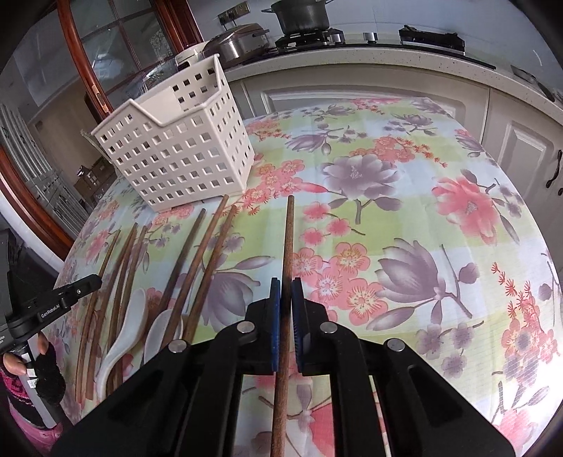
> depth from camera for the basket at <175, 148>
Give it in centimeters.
18cm
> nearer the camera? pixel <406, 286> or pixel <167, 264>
pixel <406, 286>
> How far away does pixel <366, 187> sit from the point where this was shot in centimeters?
19cm
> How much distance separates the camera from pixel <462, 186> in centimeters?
16cm
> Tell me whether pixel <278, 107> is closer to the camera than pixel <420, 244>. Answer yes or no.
no
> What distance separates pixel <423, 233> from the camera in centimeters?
15cm
